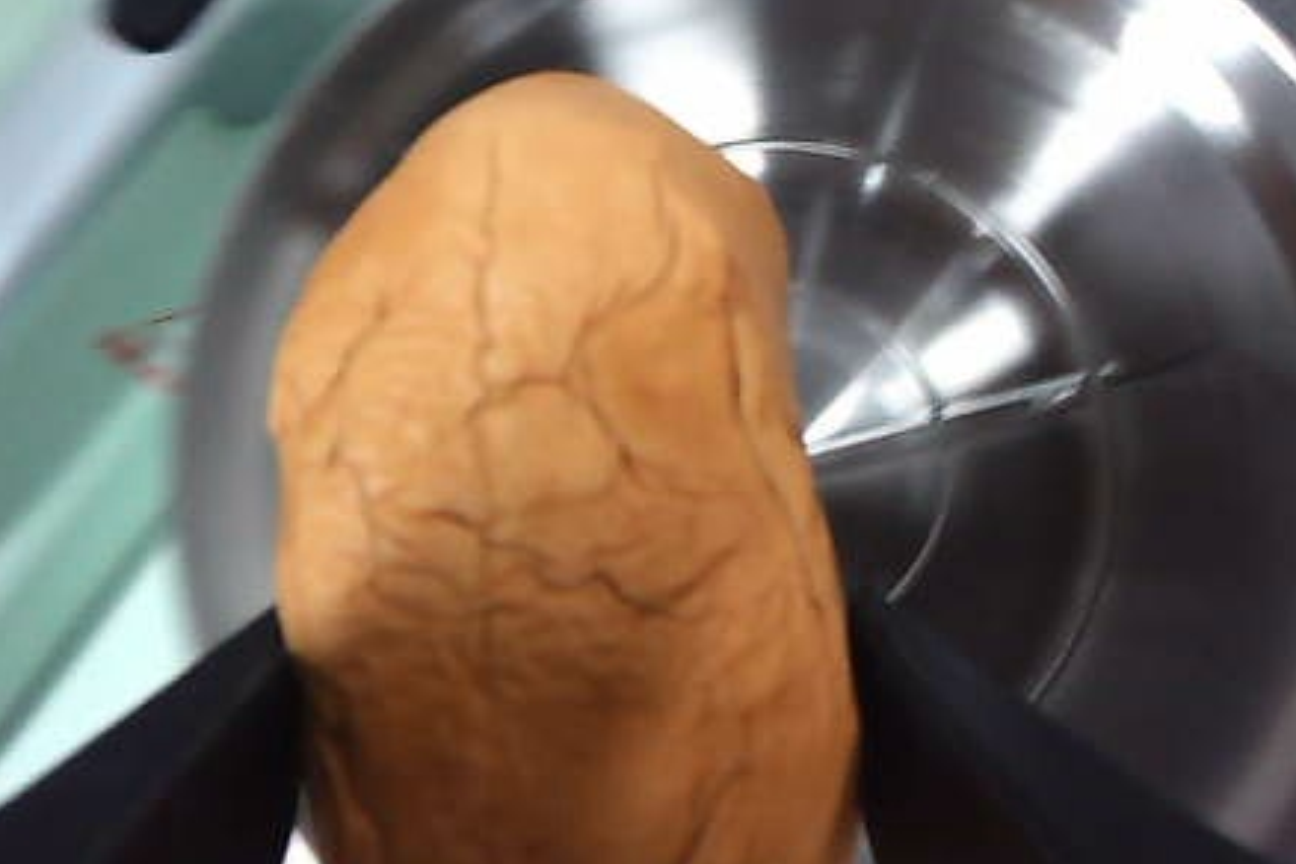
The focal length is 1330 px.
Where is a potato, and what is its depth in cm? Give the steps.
Location: (560, 584)
Edges: (282, 604), (824, 524)
Size in the image = √((824 − 282)² + (604 − 524)²) = 548 px
Real size ≈ 4.6 cm
Distance = focal length × real size / size in the image = 1330 × 4.6 / 548 = 11.2 cm
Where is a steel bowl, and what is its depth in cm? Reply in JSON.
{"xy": [1125, 392], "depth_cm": 20.7}
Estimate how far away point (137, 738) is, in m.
0.094
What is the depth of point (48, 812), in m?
0.085
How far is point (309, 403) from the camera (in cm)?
11.3
